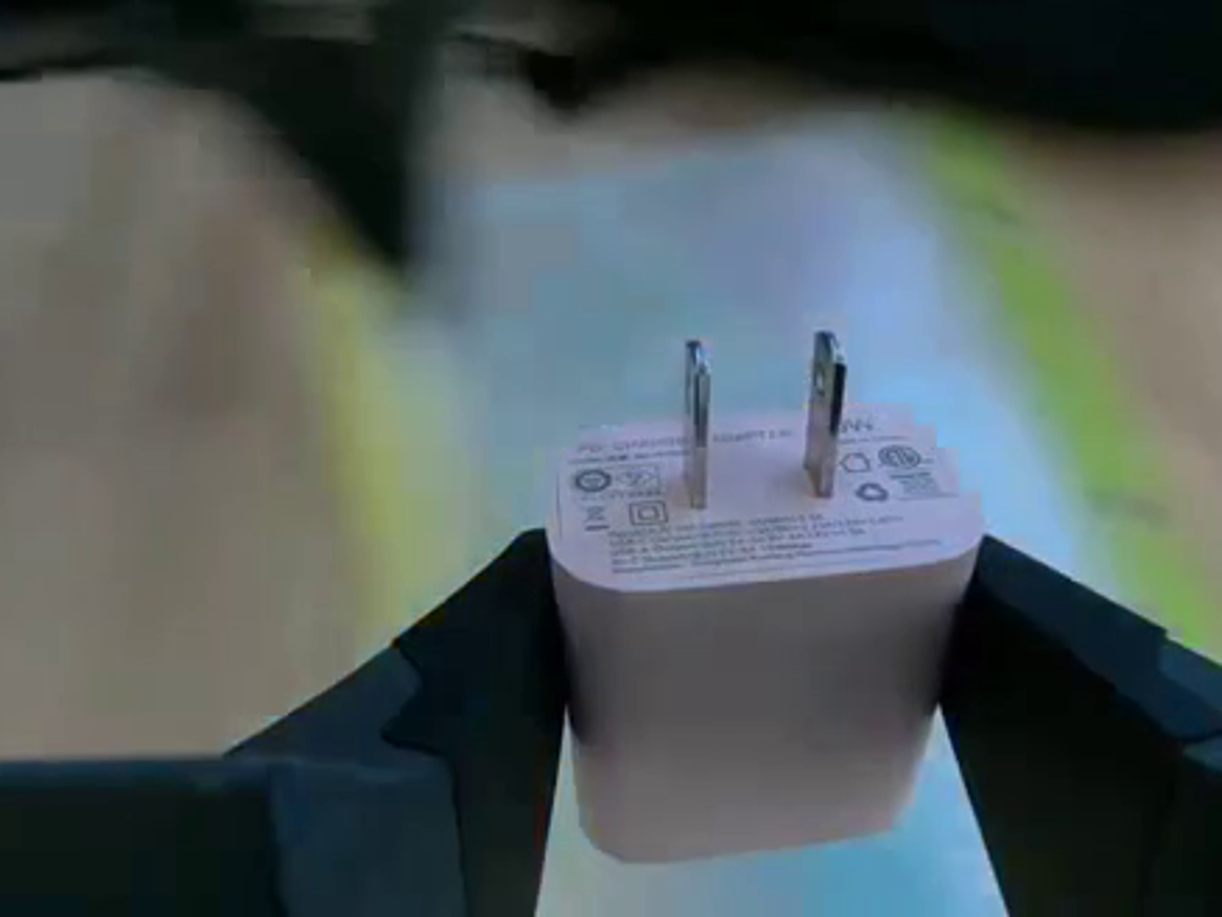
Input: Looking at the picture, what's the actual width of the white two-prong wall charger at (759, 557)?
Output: 3.7 centimeters
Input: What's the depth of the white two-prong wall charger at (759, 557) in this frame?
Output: 7.9 centimeters
